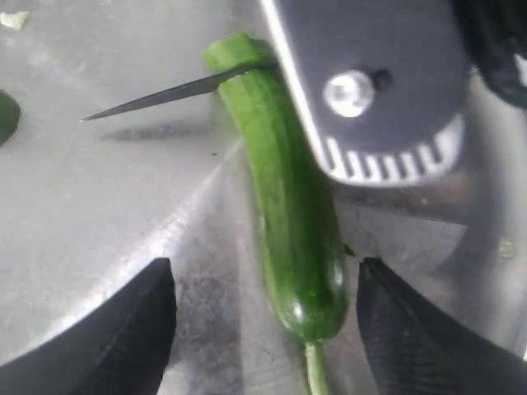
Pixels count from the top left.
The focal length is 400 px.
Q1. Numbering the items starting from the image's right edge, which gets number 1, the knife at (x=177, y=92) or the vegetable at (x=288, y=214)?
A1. The vegetable.

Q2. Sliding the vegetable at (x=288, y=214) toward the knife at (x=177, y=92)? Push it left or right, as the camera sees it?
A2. Left.

